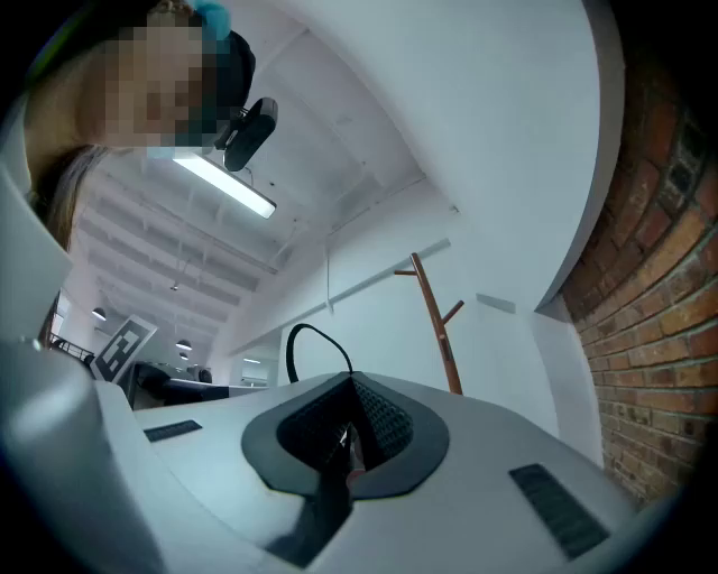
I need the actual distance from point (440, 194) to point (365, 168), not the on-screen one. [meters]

0.77

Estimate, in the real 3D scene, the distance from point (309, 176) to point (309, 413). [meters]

1.98

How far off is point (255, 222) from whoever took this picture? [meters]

2.11

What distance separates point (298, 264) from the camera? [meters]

2.41

